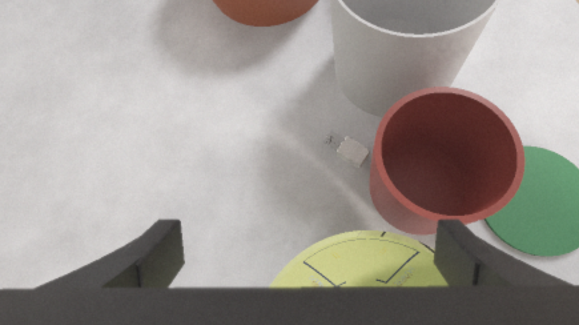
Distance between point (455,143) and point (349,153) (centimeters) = 8
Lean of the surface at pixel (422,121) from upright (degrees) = 2
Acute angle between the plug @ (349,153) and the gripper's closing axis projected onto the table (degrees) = 35
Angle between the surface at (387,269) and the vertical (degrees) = 36
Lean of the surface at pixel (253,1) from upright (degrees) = 9
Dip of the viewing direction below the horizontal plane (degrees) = 69
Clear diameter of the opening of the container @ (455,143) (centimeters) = 8
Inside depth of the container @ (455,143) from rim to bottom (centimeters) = 8
